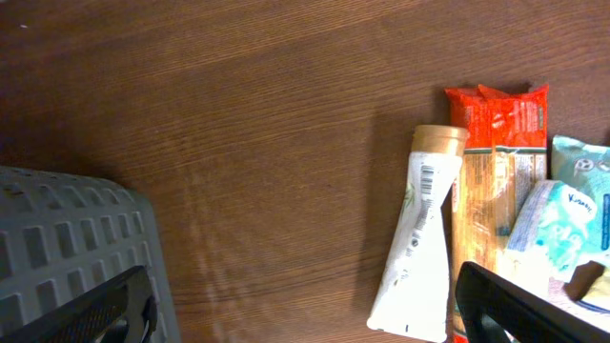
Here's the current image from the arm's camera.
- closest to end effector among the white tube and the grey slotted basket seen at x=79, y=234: the grey slotted basket
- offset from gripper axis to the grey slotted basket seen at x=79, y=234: 6.6 inches left / 2.8 inches down
